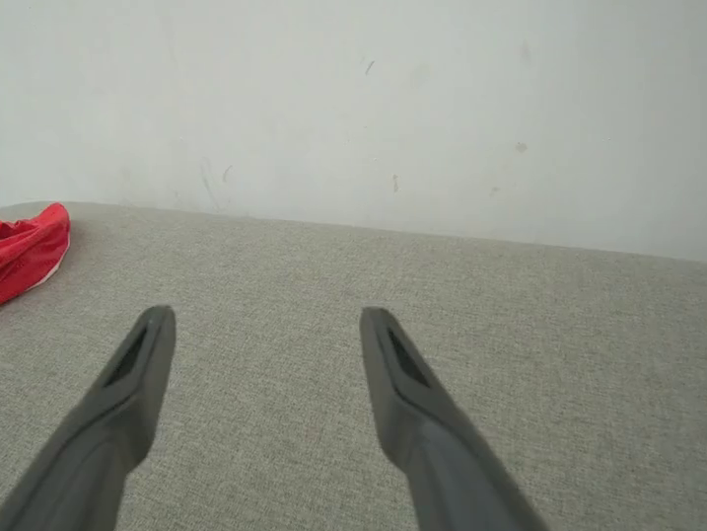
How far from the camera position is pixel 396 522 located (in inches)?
8.23

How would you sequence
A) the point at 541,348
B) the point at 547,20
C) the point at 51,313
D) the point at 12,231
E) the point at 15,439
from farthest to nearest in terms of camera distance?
1. the point at 547,20
2. the point at 12,231
3. the point at 51,313
4. the point at 541,348
5. the point at 15,439

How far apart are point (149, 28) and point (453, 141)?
1.256 ft

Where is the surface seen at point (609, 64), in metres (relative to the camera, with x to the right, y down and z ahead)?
(0.219, -0.174, 0.455)

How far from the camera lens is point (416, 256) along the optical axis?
1.342ft

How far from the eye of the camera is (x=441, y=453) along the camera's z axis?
7.6 centimetres

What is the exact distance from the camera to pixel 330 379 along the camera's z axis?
276 mm

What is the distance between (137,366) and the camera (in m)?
0.08

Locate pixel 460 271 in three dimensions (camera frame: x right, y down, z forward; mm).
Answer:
(78, 5, 381)

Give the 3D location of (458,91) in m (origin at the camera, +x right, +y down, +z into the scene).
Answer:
(0.101, -0.172, 0.501)

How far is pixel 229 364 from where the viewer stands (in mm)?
284

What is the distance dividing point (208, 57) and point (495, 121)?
32.9 centimetres

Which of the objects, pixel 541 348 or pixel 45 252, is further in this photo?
pixel 45 252

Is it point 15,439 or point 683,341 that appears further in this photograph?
point 683,341

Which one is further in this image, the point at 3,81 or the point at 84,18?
the point at 3,81

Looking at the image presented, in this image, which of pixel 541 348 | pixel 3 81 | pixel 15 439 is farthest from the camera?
pixel 3 81

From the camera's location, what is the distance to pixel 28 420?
249 mm

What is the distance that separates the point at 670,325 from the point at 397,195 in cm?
31.5

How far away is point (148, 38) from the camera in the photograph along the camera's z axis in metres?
0.56

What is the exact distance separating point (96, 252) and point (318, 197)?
0.28m

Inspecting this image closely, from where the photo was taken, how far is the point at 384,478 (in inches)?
8.88

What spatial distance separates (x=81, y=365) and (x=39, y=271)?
0.14 meters

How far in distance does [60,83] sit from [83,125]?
0.07 meters
